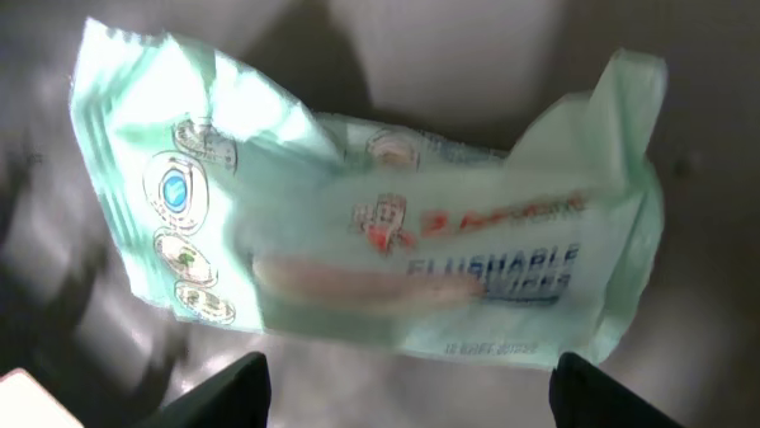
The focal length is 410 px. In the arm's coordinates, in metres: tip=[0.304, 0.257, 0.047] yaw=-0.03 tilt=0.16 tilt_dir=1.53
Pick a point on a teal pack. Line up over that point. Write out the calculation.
Teal pack: pixel (325, 226)
Spot straight below the gripper: (406, 316)
Gap right in the picture ≈ -0.016 m
Gap up in the picture ≈ 0.036 m
Picture right, in the arm's axes = (cos(yaw), sin(yaw)) = (cos(-0.03), sin(-0.03)) = (1.000, -0.030)
Picture up, in the arm's axes = (-sin(yaw), cos(yaw)) = (0.030, 1.000)
Move = gap right × picture right + gap up × picture up = -0.016 × (1.000, -0.030) + 0.036 × (0.030, 1.000) = (-0.015, 0.036) m
Goal = tip + move = (0.304, 0.257) + (-0.015, 0.036) = (0.289, 0.293) m
Length of the move = √((-0.015)² + 0.036²) = 0.039 m
Already lined up (within 0.02 m)? 0.039 ≥ 0.02, so no
